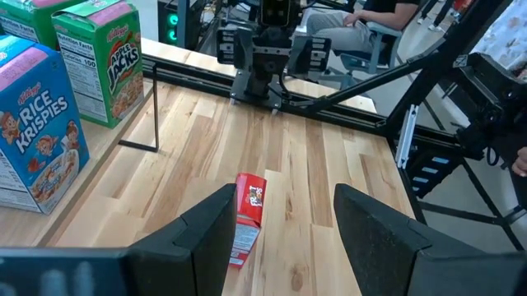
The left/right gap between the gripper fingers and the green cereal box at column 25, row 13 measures 22.0 centimeters to the left.
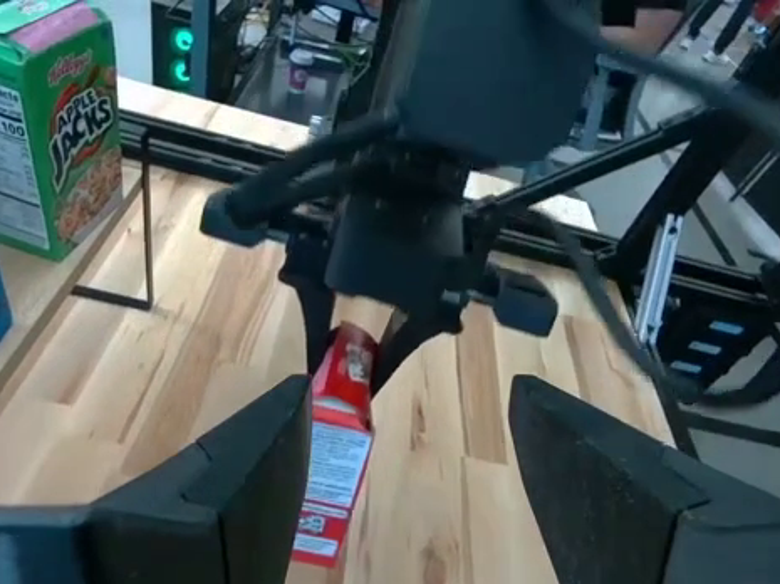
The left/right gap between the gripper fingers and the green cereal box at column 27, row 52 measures 16.2 centimeters to the left.
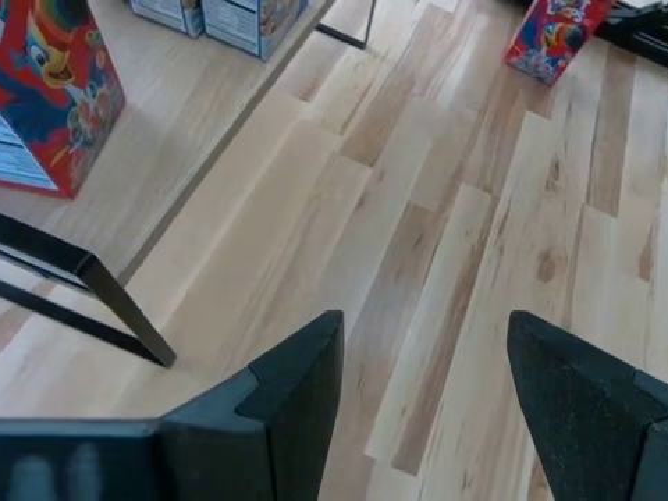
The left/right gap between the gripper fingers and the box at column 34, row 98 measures 15.7 centimeters to the left.
